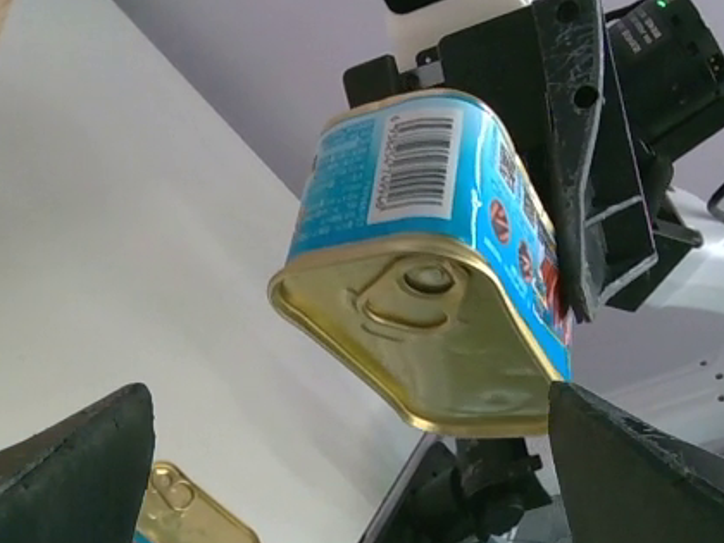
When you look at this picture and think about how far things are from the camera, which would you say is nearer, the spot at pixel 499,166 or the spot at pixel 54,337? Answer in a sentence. The spot at pixel 499,166 is closer to the camera.
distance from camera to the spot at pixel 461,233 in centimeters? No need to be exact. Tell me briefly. Depth: 14 cm.
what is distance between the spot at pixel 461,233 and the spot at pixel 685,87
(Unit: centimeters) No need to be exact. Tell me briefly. About 22 cm.
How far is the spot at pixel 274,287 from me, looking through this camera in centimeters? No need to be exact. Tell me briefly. About 15 cm from the camera.
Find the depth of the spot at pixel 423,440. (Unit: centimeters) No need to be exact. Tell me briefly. Somewhere near 73 cm.
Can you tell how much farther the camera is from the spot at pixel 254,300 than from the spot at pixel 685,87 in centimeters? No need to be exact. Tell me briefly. Just about 40 cm.
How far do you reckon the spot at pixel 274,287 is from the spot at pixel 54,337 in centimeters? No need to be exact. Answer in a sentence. The distance is about 42 cm.
